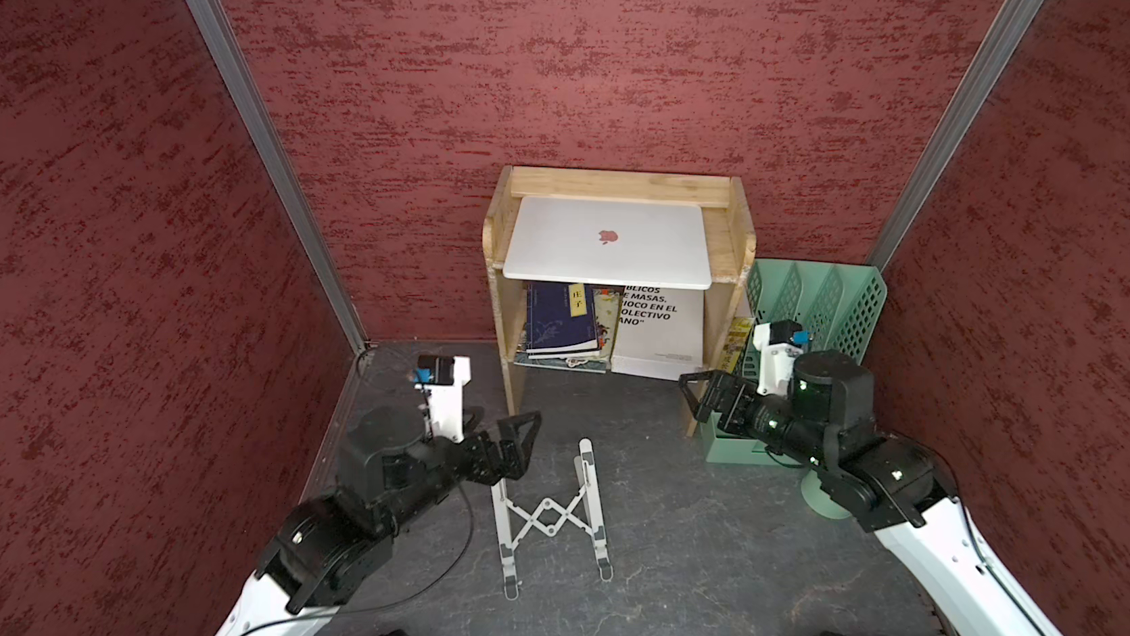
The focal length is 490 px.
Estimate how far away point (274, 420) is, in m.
0.916
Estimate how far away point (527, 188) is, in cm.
83.8
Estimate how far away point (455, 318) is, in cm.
122.1
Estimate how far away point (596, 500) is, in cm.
88.4
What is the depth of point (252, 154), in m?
0.861
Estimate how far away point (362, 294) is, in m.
1.158
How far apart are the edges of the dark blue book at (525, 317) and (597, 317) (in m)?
0.139
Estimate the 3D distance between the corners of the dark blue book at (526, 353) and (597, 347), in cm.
13.0
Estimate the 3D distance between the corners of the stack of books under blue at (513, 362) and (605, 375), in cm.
17.2
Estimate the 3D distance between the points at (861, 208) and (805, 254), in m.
0.132
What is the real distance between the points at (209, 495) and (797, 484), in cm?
104.3
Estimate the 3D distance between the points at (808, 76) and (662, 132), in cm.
24.3
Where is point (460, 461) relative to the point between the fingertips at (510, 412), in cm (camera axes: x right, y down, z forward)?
-4.0, 4.7, -9.9
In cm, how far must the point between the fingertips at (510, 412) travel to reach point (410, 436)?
20.4
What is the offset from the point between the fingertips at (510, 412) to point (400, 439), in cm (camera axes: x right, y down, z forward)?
-6.7, 1.3, -19.9
